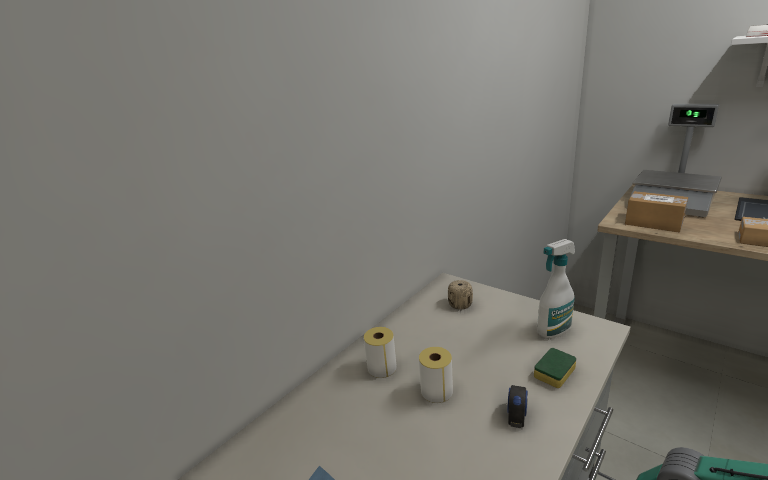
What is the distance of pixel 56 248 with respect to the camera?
627 mm

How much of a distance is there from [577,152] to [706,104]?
637mm

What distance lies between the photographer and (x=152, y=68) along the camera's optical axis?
0.677 metres

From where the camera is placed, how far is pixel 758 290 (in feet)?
7.045

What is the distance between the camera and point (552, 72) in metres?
1.956

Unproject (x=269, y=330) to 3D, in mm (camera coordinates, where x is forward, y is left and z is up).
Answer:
(969, 259, -205)

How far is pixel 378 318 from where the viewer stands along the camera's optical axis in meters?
1.287

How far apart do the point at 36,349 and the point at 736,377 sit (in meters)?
2.759

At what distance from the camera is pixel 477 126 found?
4.984ft

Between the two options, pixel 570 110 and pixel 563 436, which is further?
pixel 570 110

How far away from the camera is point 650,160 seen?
2236mm

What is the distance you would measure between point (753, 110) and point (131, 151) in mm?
2429

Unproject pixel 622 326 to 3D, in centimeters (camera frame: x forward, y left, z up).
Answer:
(116.8, -65.0, -23.6)

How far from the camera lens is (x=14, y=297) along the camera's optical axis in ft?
1.968

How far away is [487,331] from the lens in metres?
1.200

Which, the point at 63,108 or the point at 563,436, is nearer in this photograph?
the point at 63,108

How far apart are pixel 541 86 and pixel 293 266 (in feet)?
4.842

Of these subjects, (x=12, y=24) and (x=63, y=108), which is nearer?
(x=12, y=24)

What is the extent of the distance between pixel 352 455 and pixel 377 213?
60.1 centimetres

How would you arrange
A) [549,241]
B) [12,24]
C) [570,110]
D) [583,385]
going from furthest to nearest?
[549,241]
[570,110]
[583,385]
[12,24]

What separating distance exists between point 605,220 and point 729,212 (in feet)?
1.705

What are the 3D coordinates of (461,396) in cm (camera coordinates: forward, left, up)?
(99.0, -17.9, -36.2)

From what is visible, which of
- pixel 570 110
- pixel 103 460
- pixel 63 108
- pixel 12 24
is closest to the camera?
pixel 12 24
